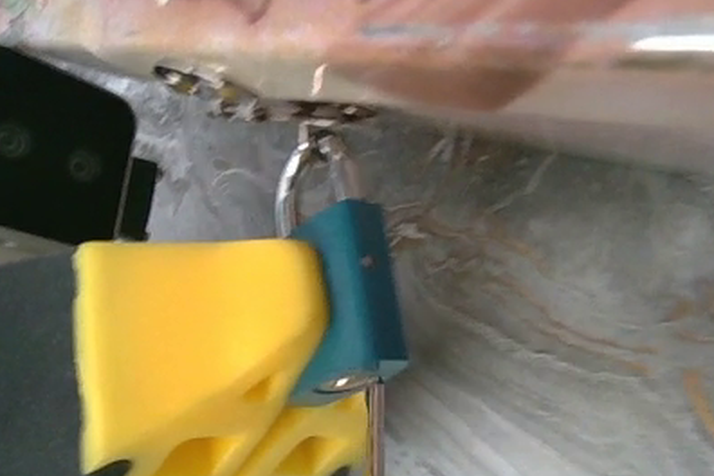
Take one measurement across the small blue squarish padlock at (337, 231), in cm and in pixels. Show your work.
Real size: about 4.1 cm
Edges: (330, 132), (350, 393)
Size in pixels = sqrt((350 - 330)^2 + (393 - 132)^2) = 262 px
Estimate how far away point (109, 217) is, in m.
0.18
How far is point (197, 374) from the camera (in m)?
0.10
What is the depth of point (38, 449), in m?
0.10
